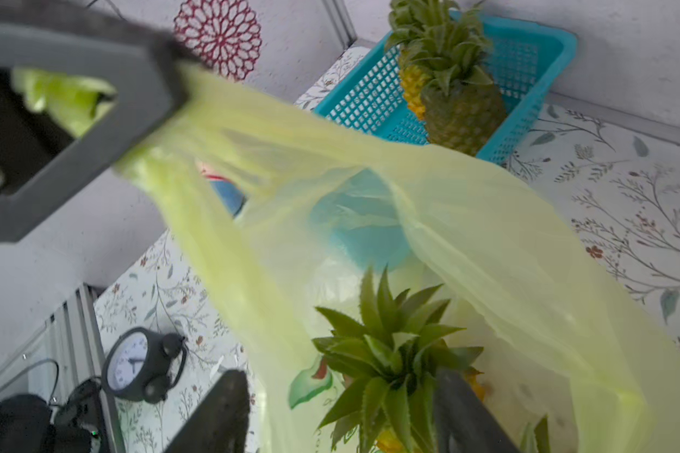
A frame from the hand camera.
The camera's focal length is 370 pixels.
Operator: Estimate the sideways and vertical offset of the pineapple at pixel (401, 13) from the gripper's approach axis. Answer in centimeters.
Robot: In the gripper frame, pointing the fingers straight at the pineapple at pixel (401, 13) calls for a shift of 6.9 centimeters to the right and 6.4 centimeters up.
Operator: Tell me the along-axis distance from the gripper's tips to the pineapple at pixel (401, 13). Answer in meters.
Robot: For the fingertips to be even with the pineapple at pixel (401, 13), the arm must advance 0.421 meters.
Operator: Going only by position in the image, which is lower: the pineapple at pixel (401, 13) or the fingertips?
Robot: In the image, the fingertips appear lower than the pineapple at pixel (401, 13).
